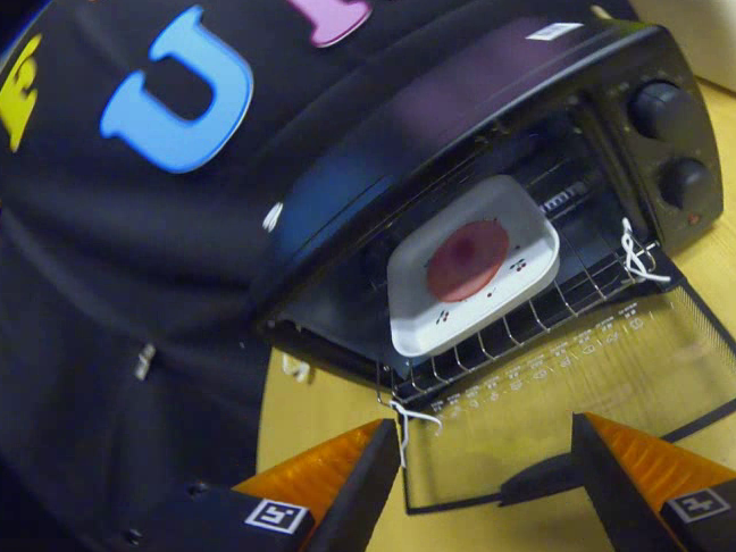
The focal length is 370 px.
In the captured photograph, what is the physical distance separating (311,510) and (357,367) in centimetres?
20.3

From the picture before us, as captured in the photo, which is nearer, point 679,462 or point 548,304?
point 679,462

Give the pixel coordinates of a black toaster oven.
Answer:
(532, 156)

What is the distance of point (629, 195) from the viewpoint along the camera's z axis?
0.540 feet

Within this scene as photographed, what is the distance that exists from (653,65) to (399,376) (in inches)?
11.80

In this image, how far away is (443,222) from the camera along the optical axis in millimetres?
337

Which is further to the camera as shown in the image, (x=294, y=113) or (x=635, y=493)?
(x=294, y=113)

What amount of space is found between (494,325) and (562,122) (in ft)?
0.509

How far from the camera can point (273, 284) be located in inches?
9.15

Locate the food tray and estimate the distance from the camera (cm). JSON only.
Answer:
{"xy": [476, 264], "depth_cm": 27.1}

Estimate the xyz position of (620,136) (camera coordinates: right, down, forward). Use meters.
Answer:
(0.117, -0.080, 0.138)

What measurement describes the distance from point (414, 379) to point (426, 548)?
0.178 metres

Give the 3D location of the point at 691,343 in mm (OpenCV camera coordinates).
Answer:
(200, 53, 167)

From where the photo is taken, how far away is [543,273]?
0.212 metres

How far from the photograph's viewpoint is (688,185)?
140 millimetres

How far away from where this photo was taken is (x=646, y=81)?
11.6 centimetres

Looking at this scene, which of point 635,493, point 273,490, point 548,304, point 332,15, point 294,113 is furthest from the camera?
point 294,113

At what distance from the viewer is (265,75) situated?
576 mm

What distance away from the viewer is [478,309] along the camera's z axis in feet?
0.785
